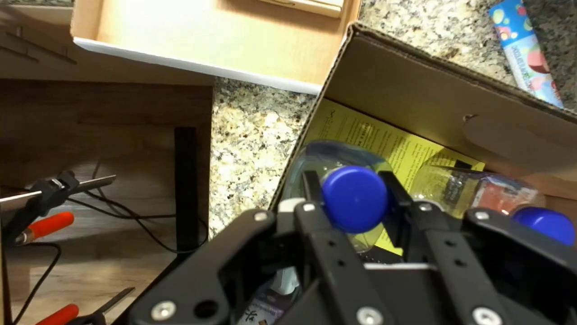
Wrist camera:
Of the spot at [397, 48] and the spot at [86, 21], the spot at [397, 48] is higher.
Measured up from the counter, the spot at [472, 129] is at 0.19 m.
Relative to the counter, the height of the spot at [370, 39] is 0.25 m.
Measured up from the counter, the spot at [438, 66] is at 0.25 m.
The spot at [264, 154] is 0.00 m above the counter.
